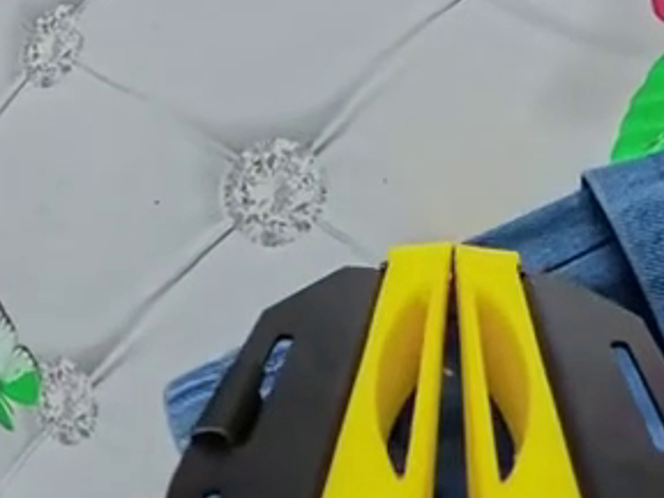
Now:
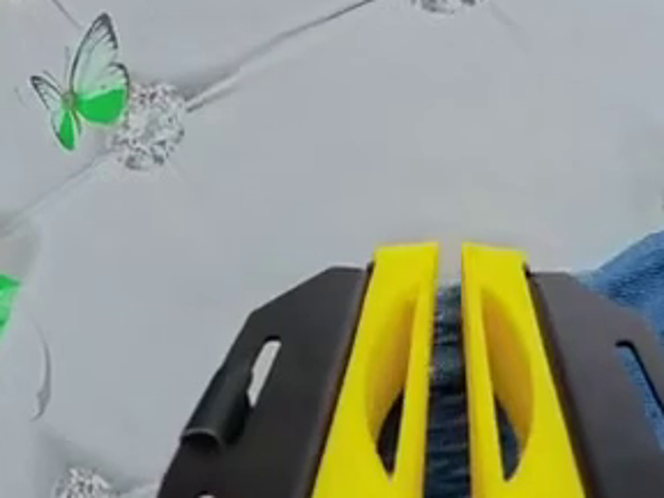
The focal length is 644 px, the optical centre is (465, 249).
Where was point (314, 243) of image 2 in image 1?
hidden
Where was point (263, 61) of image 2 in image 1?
[140, 327]
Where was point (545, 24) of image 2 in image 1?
[379, 235]
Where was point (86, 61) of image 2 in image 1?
out of view
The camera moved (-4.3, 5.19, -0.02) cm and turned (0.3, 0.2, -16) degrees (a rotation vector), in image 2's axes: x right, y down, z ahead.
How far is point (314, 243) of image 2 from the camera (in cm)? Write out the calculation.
Match in image 1: hidden, so can't triangulate
Estimated depth ~ 17.4 cm
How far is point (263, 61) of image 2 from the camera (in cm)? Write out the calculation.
Match in image 1: (140, 327)
Lens distortion: too large to triangulate
Estimated depth ~ 18.1 cm
